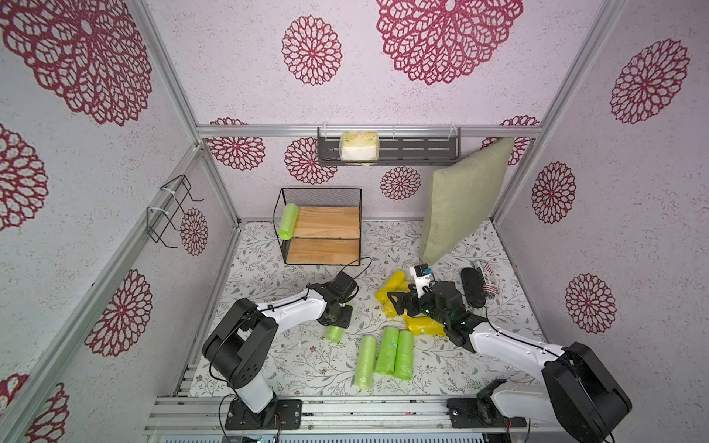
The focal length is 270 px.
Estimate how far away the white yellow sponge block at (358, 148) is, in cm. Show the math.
Endpoints: (358, 130), (358, 165)
Physical span: about 11.5 cm
Span in pixels = 165 - 130 = 35 px
Depth = focal length * physical span / span in pixels = 270 * 11.5 / 35 = 88.7 cm
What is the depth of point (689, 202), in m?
0.553
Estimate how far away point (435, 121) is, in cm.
94.4
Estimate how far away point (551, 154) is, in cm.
94.5
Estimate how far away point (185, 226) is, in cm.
92.1
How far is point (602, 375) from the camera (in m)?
0.442
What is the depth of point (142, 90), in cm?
72.8
